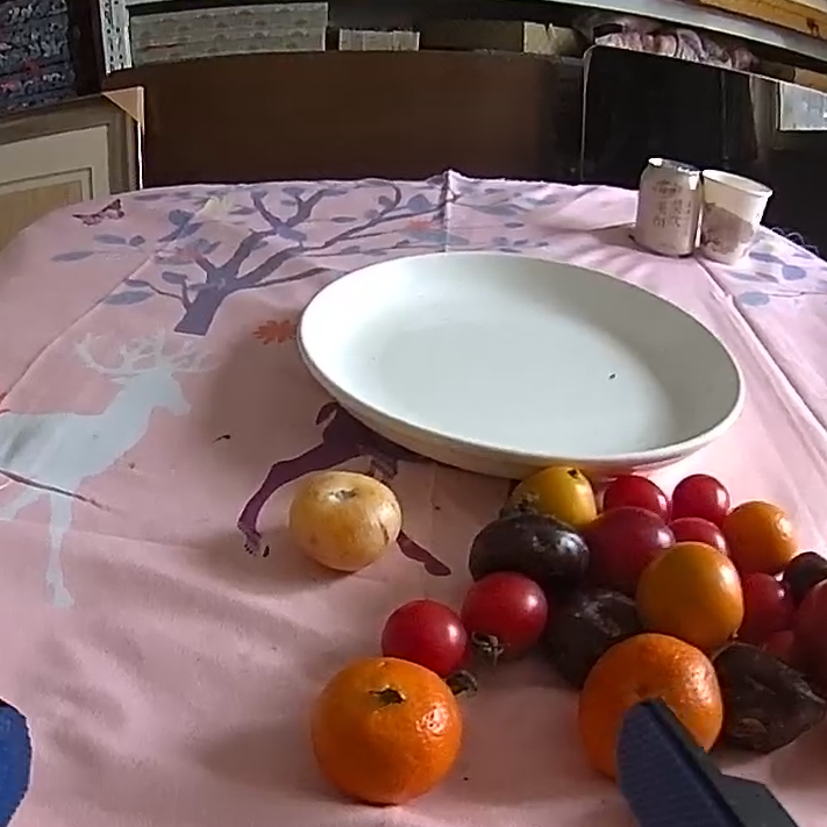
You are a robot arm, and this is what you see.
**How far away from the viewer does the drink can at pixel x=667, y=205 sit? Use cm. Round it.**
roughly 59 cm

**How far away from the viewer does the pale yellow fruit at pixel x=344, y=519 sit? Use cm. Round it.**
roughly 28 cm

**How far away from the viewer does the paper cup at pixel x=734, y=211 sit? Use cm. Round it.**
roughly 57 cm

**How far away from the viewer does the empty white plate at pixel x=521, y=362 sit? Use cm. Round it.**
roughly 42 cm

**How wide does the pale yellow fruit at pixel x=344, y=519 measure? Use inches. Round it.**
roughly 2 in

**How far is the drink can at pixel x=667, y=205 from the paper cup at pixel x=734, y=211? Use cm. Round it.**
roughly 7 cm

